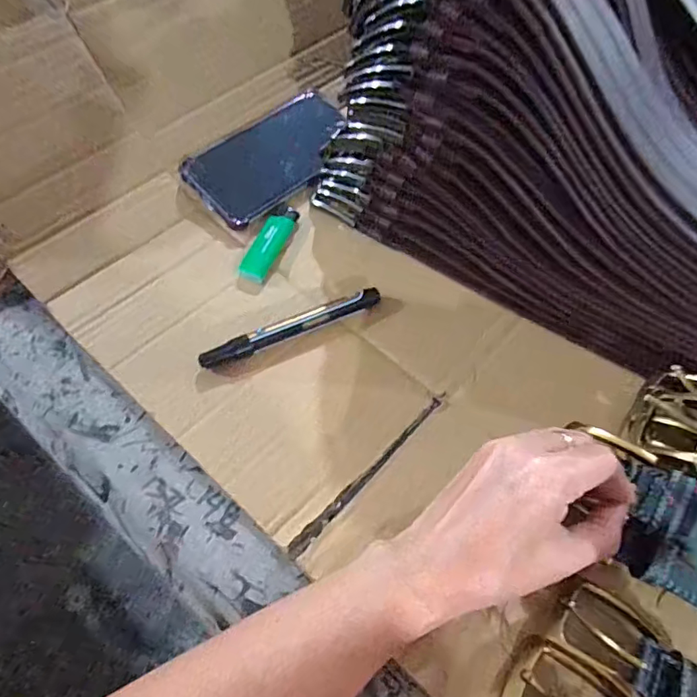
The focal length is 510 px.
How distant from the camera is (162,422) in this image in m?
0.344

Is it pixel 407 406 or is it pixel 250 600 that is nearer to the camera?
pixel 250 600

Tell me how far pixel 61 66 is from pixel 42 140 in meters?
0.059

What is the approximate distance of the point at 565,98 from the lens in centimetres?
31.8

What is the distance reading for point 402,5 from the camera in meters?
0.321

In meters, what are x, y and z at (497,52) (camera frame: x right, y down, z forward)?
(0.091, -0.180, 0.312)

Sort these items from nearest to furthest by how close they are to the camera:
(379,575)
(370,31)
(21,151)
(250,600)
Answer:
(379,575)
(250,600)
(370,31)
(21,151)

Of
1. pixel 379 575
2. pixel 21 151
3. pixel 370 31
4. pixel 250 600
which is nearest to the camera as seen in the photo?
pixel 379 575

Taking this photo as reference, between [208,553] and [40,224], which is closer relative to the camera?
[208,553]

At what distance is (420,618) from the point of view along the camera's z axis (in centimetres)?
23.8

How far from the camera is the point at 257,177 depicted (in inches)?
18.10

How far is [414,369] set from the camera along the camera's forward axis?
385 mm

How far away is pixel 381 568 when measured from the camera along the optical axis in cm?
25.5

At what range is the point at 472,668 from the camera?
0.270m

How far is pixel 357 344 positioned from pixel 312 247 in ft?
0.333

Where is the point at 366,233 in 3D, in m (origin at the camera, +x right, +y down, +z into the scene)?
(0.016, -0.099, 0.440)

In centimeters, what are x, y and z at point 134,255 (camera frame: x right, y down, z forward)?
(-17.6, -7.7, 42.4)

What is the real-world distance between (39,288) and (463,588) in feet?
1.192

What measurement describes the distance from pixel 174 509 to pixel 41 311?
7.59 inches

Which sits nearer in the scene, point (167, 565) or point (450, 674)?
point (450, 674)

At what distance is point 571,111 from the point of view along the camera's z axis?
32.1 cm

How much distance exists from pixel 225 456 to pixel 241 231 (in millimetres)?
202

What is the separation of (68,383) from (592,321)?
0.385 metres
